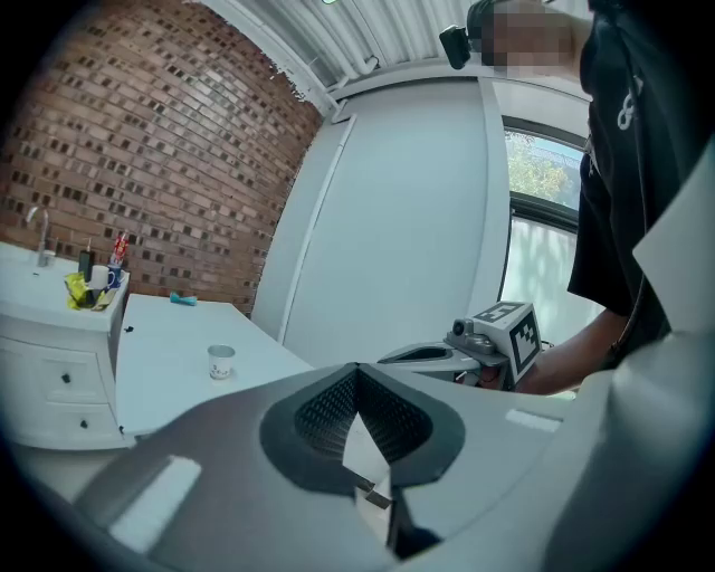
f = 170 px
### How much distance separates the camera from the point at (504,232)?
About 50.7 cm from the camera.

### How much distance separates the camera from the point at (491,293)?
About 51.0 cm from the camera.

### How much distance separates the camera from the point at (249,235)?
About 103.3 cm from the camera.

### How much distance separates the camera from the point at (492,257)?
About 52.1 cm from the camera.

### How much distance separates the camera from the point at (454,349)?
About 18.4 cm from the camera.

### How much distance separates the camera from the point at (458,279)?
About 61.6 cm from the camera.

